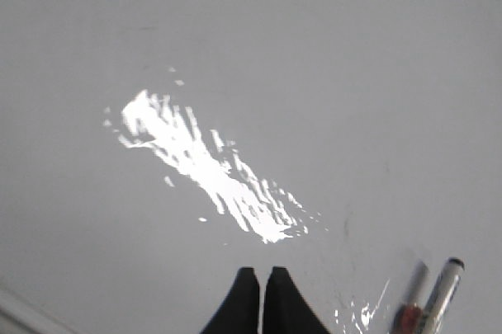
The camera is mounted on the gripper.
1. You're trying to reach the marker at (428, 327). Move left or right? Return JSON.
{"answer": "right"}
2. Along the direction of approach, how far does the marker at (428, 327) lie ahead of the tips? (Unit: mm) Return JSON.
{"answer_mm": 157}
